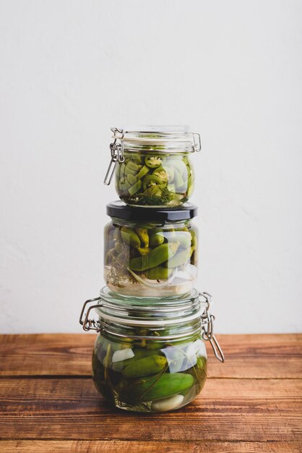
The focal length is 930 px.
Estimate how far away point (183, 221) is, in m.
0.855
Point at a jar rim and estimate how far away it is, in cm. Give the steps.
Position in the image: (149, 310)
Opposite edges: (96, 308), (204, 310)
Size in the image = sqrt((204 - 96)^2 + (310 - 308)^2) = 108 px
True size: about 10.0 cm
Depth = focal length * true size / size in the image = 930 * 10.0 / 108 = 86.1 cm
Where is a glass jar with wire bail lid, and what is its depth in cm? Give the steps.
Position in the image: (150, 351)
Opposite edges: (94, 349), (221, 351)
Size in the image = sqrt((221 - 94)^2 + (351 - 349)^2) = 127 px
True size: about 11.6 cm
Depth = focal length * true size / size in the image = 930 * 11.6 / 127 = 84.9 cm
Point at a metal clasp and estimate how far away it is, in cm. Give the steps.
Position in the image: (209, 326)
Opposite edges: (201, 292), (219, 361)
Size in the image = sqrt((219 - 201)^2 + (361 - 292)^2) = 71 px
True size: about 6.9 cm
Depth = focal length * true size / size in the image = 930 * 6.9 / 71 = 90.4 cm
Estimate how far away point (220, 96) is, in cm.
105.7
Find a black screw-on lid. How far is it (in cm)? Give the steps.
Position in the image: (151, 212)
Opposite edges: (106, 211), (196, 213)
Size in the image = sqrt((196 - 106)^2 + (213 - 211)^2) = 90 px
True size: about 8.2 cm
Depth = focal length * true size / size in the image = 930 * 8.2 / 90 = 84.7 cm
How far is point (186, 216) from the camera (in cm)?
84.8
